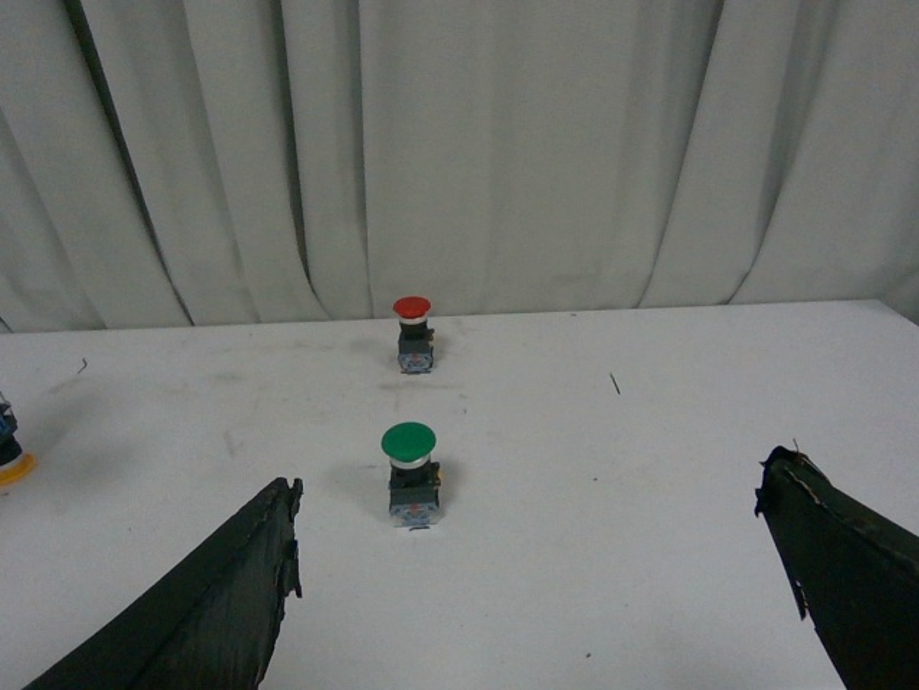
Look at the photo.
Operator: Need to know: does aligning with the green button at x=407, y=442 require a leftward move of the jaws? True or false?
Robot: true
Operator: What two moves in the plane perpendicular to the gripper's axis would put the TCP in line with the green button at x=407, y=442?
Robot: left by 4.6 cm, down by 18.6 cm
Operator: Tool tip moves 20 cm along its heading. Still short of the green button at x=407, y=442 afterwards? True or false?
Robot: true
